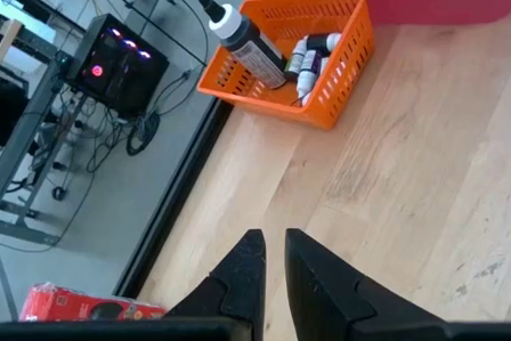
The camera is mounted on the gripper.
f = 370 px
| the red cereal carton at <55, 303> lateral offset from the gripper axis | 15.4 cm to the left |
| left or right from the fingertips to the white cap at <225, 26> | left |
| the white cap at <225, 26> forward separation from the fingertips along the gripper's pointing direction | 25.2 cm |
| TCP to the red cereal carton along tool axis | 14.1 cm |
| in-hand camera vertical offset from the gripper axis to the red cereal carton | 13.7 cm down |
